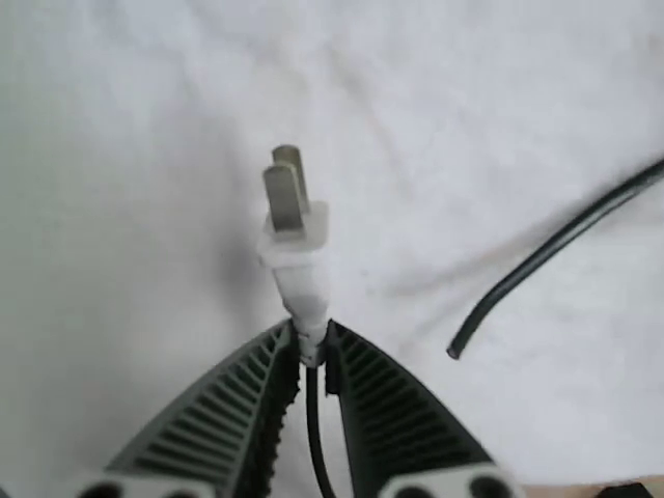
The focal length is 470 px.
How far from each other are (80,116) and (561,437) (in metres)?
0.191

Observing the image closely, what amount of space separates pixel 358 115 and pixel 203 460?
95mm

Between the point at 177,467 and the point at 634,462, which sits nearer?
the point at 177,467

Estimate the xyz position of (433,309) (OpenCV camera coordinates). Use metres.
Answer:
(0.033, 0.019, 0.154)

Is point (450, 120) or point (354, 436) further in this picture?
point (450, 120)

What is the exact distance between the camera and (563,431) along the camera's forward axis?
168 mm

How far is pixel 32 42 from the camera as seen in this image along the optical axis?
130 mm

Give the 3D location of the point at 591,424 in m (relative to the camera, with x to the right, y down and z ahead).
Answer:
(0.092, 0.062, 0.166)

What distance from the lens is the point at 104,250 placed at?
0.153 m

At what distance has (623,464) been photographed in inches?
6.76

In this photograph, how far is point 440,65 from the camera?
0.127 metres

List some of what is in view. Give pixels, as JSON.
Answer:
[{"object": "white two-prong plug", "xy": [296, 244]}]

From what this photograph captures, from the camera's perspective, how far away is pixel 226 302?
15.8 centimetres

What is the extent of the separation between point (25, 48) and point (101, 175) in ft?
0.129

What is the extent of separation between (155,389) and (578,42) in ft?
0.572

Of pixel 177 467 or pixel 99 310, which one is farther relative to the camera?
pixel 99 310

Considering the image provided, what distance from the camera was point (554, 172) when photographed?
136 millimetres

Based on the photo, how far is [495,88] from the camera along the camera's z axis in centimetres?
12.8
